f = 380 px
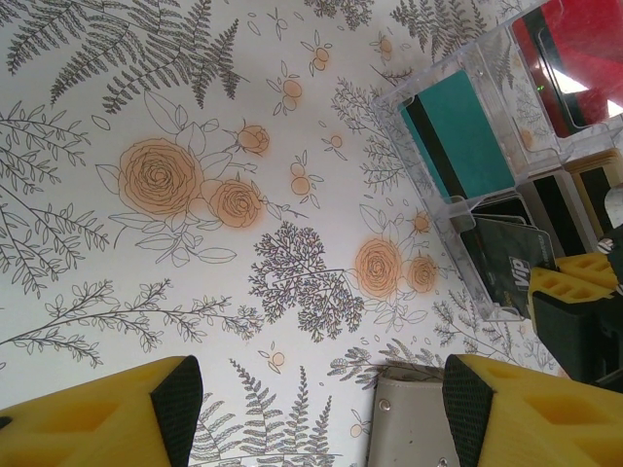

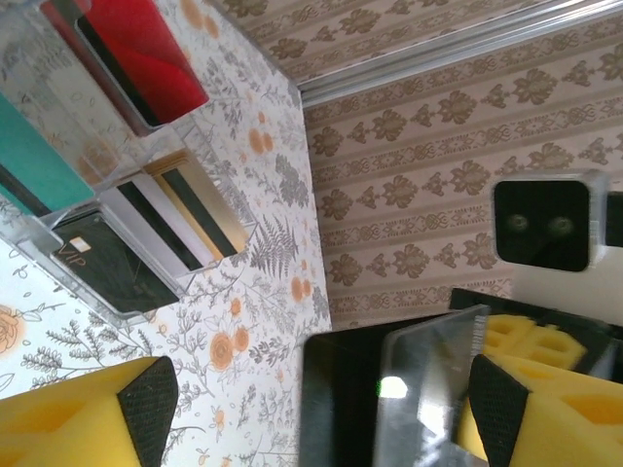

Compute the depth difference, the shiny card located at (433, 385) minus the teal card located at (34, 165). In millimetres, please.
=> -122 mm
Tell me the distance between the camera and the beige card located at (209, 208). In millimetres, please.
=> 275 mm
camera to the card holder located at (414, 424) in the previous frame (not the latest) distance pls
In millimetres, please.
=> 240 mm
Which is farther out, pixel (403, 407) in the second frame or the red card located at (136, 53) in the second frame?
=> the red card located at (136, 53) in the second frame
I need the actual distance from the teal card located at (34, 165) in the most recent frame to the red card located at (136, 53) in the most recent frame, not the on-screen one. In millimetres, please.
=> 90 mm
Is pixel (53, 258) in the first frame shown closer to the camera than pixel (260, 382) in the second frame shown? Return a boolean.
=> true
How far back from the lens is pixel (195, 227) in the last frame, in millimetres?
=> 279 mm
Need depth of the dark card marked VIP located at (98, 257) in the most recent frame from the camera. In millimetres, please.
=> 256 mm
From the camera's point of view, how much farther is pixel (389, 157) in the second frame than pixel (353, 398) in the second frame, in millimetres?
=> 698 mm
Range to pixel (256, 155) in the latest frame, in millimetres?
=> 560 mm
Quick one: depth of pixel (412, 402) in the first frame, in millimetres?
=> 242 mm
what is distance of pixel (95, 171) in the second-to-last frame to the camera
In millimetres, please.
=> 176 mm
